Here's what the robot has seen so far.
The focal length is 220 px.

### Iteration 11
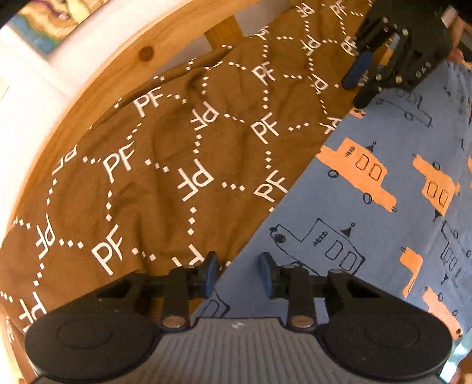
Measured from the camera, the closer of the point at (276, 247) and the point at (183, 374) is the point at (183, 374).
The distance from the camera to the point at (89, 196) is 173 mm.

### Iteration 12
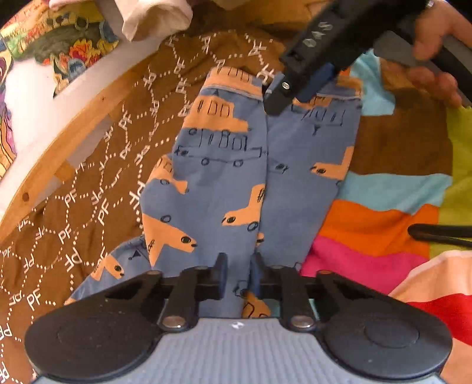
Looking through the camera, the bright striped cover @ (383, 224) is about 146 mm away.
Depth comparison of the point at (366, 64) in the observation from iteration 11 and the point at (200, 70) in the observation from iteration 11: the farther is the point at (200, 70) in the observation from iteration 11.
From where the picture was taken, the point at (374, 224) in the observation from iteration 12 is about 149 mm away.
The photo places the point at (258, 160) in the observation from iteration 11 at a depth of 220 mm.
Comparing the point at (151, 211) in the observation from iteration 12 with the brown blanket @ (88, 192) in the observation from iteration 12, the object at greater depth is the brown blanket @ (88, 192) in the observation from iteration 12.
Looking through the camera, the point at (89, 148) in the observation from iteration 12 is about 411 mm away.
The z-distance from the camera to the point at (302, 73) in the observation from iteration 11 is 249 mm.
